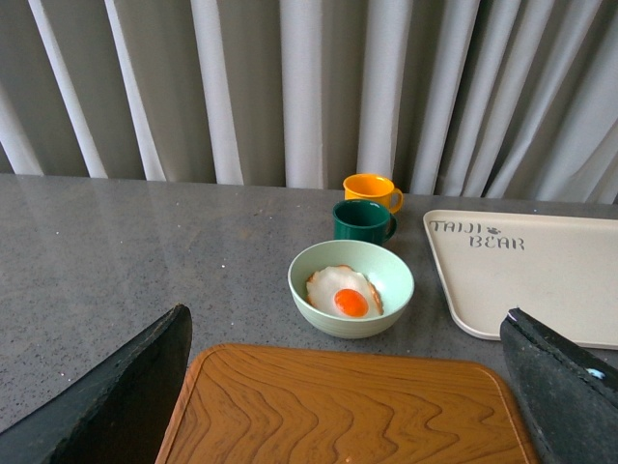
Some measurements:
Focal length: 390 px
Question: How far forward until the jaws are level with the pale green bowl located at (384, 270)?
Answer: 28.3cm.

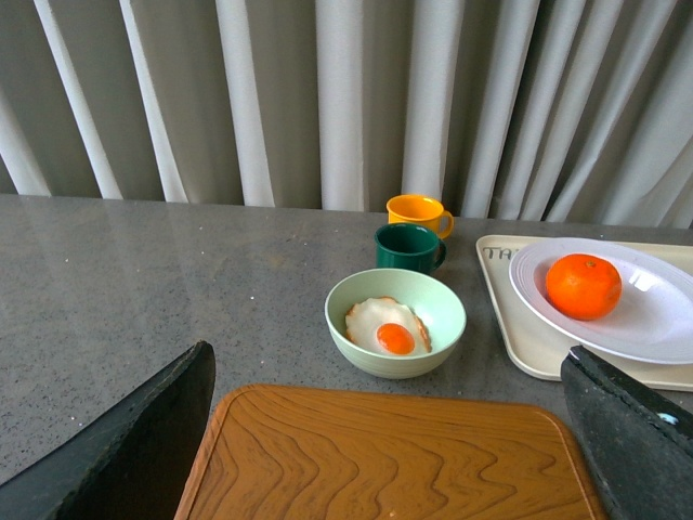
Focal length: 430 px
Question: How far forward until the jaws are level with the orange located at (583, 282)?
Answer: 29.8cm.

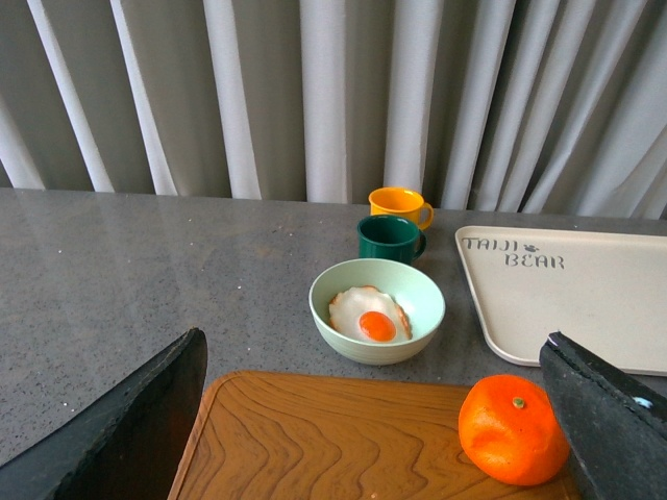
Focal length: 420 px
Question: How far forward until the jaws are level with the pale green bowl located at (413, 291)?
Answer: 28.5cm.

